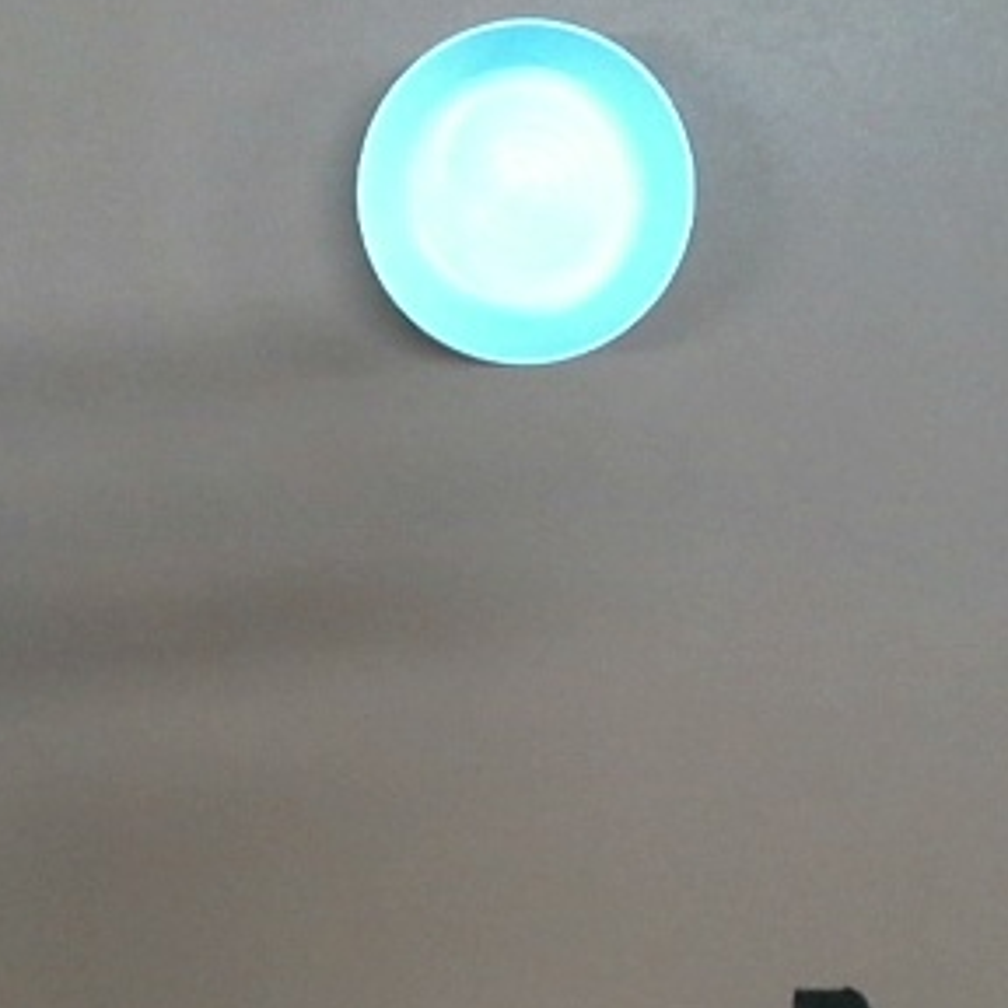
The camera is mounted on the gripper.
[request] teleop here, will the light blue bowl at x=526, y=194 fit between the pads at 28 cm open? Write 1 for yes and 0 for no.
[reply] 1
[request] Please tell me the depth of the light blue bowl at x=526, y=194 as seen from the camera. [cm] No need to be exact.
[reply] 51 cm
